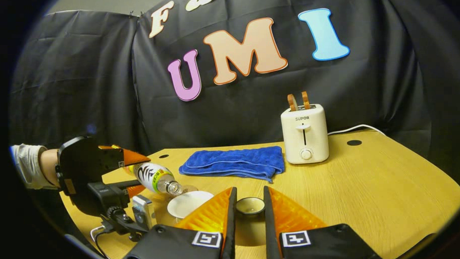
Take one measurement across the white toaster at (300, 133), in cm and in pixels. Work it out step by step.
True size ~ 12.6 cm
Edge pixels: (283, 136), (327, 130)
Size in the image = sqrt((327 - 283)**2 + (136 - 130)**2) = 44 px
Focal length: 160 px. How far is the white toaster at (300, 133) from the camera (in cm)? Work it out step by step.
Depth = focal length * true size / size in the image = 160 * 12.6 / 44 = 45.8 cm
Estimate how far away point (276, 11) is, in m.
0.685
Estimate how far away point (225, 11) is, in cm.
81.5
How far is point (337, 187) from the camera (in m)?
0.280
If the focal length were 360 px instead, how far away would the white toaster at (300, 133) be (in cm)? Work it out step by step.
Depth = focal length * true size / size in the image = 360 * 12.6 / 44 = 103.1 cm
